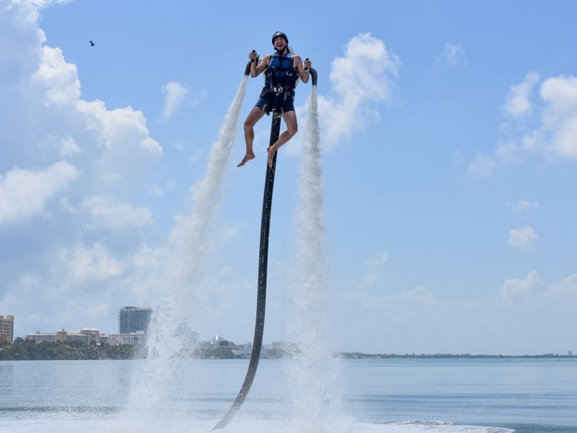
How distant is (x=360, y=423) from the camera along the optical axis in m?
21.8

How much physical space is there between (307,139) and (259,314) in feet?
14.3

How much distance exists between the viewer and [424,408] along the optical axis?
3580 cm

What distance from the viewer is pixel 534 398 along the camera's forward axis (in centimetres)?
4305

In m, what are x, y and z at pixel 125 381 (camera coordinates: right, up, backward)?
(-14.21, -14.35, -63.50)

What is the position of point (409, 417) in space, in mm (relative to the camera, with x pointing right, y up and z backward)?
(4932, -8198, -29863)

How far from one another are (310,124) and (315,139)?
377 mm

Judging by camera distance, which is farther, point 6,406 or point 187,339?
point 6,406

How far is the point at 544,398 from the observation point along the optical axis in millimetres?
43213

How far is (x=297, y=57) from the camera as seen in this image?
54.5 feet

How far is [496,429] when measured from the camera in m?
21.1

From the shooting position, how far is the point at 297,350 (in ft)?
56.5

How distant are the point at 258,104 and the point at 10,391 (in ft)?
125

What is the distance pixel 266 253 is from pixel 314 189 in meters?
1.94

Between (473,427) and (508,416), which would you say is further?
(508,416)

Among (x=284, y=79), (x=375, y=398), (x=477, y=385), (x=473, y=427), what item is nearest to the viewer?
(x=284, y=79)

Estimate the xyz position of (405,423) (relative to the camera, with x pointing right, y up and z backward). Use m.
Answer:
(3.65, -6.45, -22.87)

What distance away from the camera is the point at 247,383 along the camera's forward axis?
17.4 metres

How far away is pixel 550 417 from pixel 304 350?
18.0 m

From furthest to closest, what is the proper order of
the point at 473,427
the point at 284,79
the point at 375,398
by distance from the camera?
the point at 375,398, the point at 473,427, the point at 284,79

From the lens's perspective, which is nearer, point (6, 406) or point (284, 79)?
point (284, 79)

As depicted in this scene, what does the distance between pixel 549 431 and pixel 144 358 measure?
1582 centimetres

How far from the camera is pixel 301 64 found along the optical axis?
16.7m
